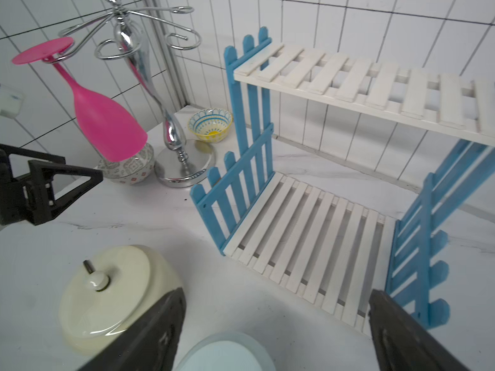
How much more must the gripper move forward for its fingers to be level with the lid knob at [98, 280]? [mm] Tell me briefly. The lid knob at [98, 280]: 108mm.
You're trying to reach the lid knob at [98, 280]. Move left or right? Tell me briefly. My answer: left.
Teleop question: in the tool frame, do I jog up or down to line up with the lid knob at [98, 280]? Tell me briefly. You'd move down.
